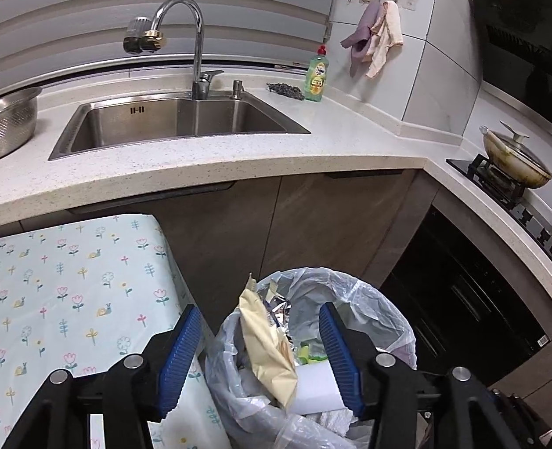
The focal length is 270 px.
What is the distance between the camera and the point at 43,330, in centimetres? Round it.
21 cm from the camera.
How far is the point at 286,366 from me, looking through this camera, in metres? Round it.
0.22 m.
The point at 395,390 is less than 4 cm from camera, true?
nope
